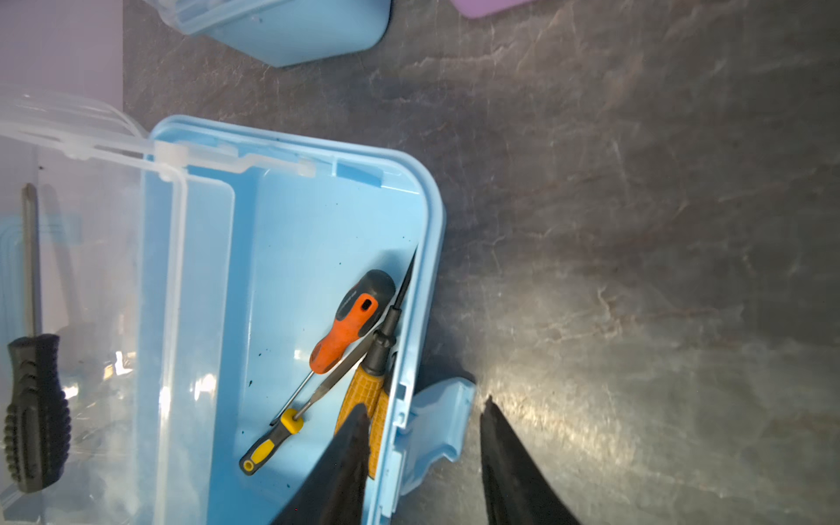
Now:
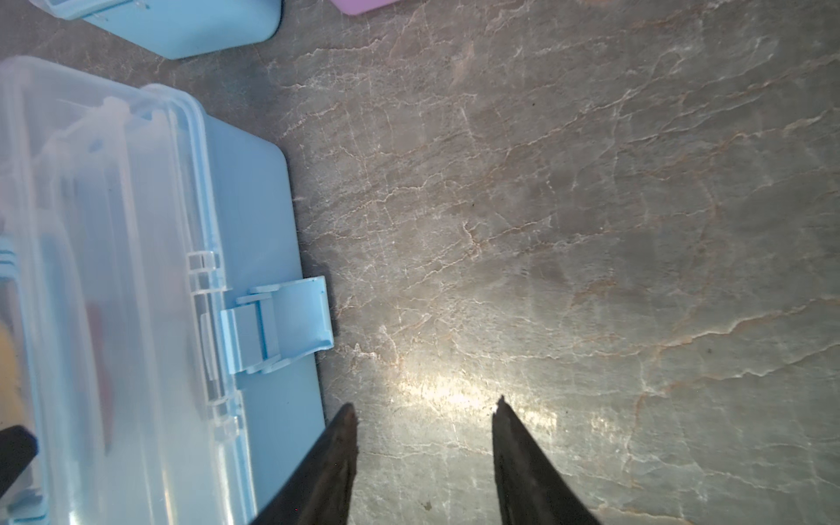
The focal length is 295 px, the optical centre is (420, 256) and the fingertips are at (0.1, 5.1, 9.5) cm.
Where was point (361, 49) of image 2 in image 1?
[480, 59]
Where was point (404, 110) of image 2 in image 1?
[530, 137]
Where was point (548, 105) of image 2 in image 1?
[763, 148]
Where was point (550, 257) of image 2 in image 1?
[733, 361]
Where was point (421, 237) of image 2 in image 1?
[537, 296]
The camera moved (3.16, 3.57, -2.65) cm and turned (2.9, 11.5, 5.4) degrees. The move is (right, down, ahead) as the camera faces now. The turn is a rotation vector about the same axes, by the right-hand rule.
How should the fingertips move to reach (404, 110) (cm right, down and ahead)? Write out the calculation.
Same point in image 1: (530, 137)
Lens distortion: small
Without the rotation = (530, 137) rotated by (-2.9, -11.5, -5.4) degrees = (455, 153)
Disparity in x = 455 - 404 = 51 px
Pixels from centre = 455 - 420 = 35 px
Depth = (focal length * move right - pixels from centre * move ahead) / disparity = (295 * 3.16 - 35 * (-2.65)) / 51 = (932.2 - (-92.75)) / 51 = 1024.95 / 51 = 20.1 cm
Right of the camera: about -1.1 cm
Down from the camera: about -9.3 cm
Offset = (right, down, depth) - fingertips = (-1.1, -9.3, 20.1) - (0.1, 5.1, 9.5) = (-1.2, -14.4, 10.6) cm
Between the fingers? no
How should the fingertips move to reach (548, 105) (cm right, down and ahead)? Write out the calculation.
Same point in image 1: (763, 148)
Lens distortion: small
Without the rotation = (763, 148) rotated by (-2.9, -11.5, -5.4) degrees = (637, 158)
Disparity in x = 637 - 548 = 89 px
Pixels from centre = 637 - 420 = 217 px
Depth = (focal length * move right - pixels from centre * move ahead) / disparity = (295 * 3.16 - 217 * (-2.65)) / 89 = (932.2 - (-575.05)) / 89 = 1507.25 / 89 = 16.9 cm
Right of the camera: about 7.4 cm
Down from the camera: about -8.1 cm
Offset = (right, down, depth) - fingertips = (7.4, -8.1, 16.9) - (0.1, 5.1, 9.5) = (7.3, -13.2, 7.4) cm
Between the fingers? no
